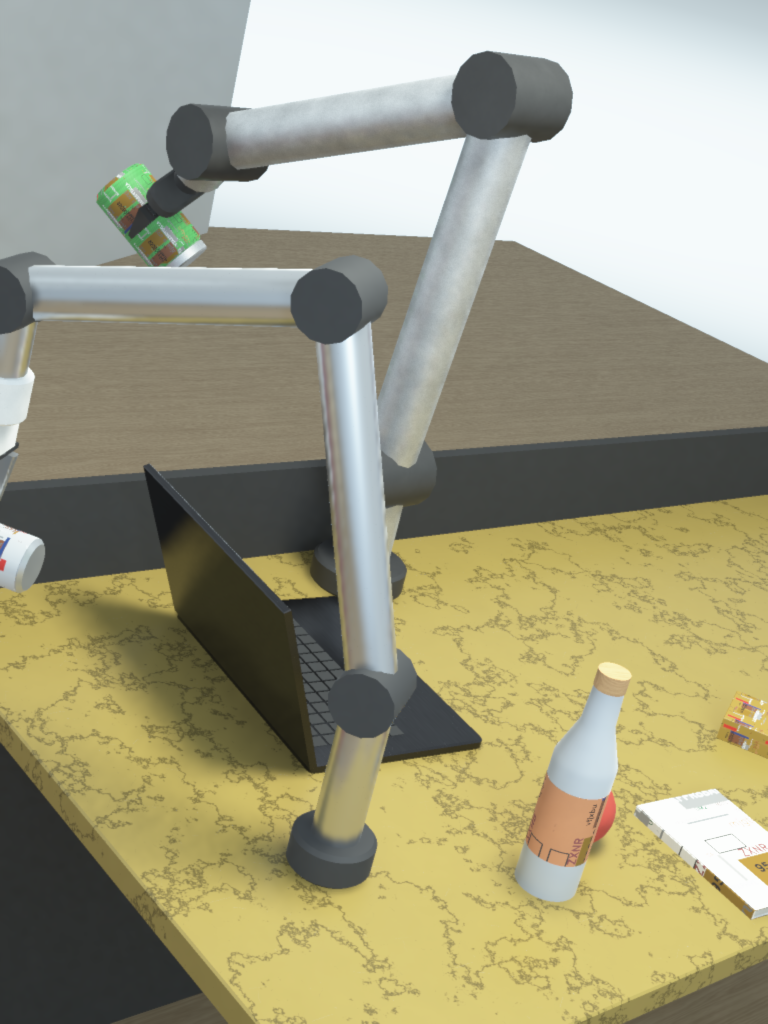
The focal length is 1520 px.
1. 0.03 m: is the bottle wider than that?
yes
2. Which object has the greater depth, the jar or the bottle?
jar
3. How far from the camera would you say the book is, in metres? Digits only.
1.54
